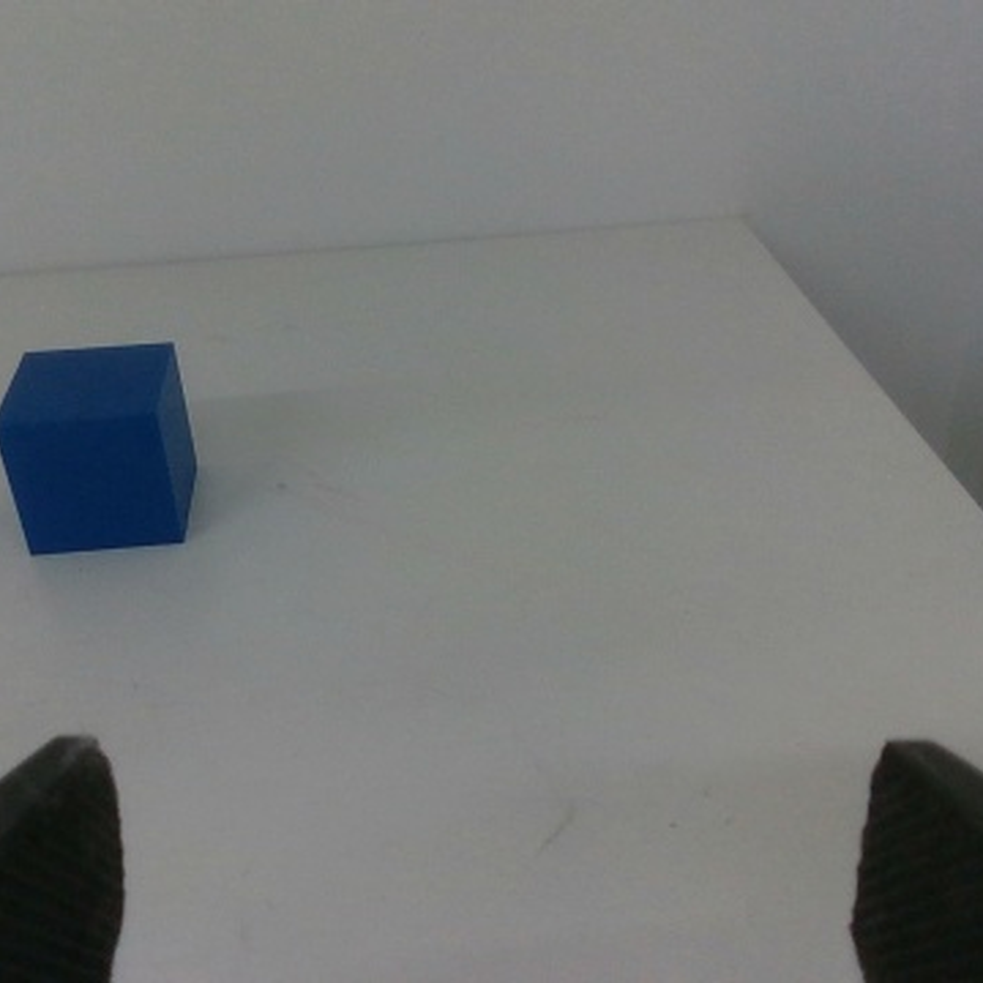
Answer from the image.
Am I to the right of the small solid deep-blue cube located at [91, 427], meaning I should slide left?
yes
Teleop check — nudging the hand 500 millimetres forward, would it still be short of the small solid deep-blue cube located at [91, 427]?
no
